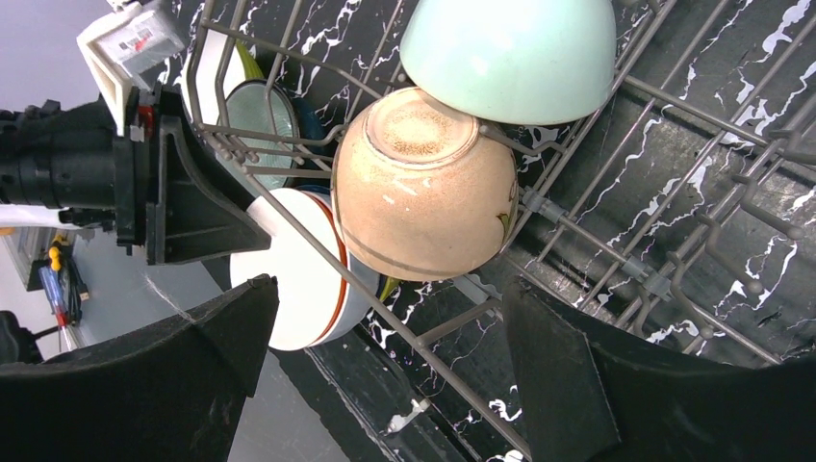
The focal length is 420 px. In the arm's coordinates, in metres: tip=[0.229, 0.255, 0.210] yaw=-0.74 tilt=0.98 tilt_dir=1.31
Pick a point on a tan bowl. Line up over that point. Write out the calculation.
Tan bowl: at (423, 180)
Spot straight below the gripper: (497, 258)
Gap right in the image ~ -0.017 m
Gap up in the image ~ 0.040 m
Image right, in the arm's axes = (cos(yaw), sin(yaw)) = (cos(-0.74), sin(-0.74)) = (0.738, -0.674)
Image up, in the arm's axes = (-sin(yaw), cos(yaw)) = (0.674, 0.738)
Move = gap right * image right + gap up * image up = -0.017 * (0.738, -0.674) + 0.040 * (0.674, 0.738) = (0.014, 0.041) m
New position = tip + move = (0.229, 0.255) + (0.014, 0.041) = (0.243, 0.296) m
Distance to move = sqrt(0.014**2 + 0.041**2) = 0.043 m
Lined up to begin with (within 0.02 m)? 0.043 >= 0.02, so no
